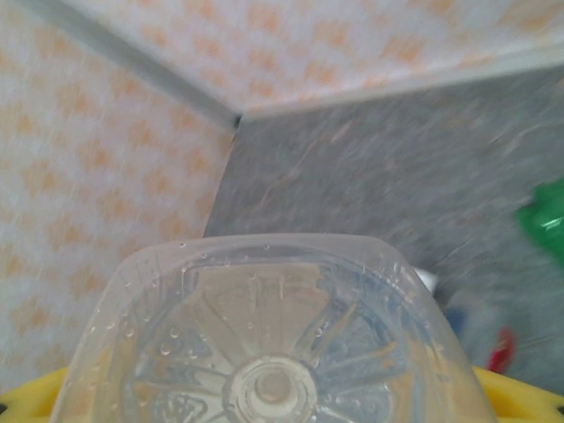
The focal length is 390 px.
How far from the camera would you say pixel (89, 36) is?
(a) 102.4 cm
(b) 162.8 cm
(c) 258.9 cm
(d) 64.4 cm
d

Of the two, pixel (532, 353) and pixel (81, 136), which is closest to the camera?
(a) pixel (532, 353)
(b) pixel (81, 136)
a

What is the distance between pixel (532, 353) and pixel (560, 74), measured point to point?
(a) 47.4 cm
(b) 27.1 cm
b

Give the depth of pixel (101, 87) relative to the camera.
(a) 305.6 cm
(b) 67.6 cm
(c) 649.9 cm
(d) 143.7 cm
b

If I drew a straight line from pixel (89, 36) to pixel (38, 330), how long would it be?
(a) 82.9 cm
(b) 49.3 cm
b

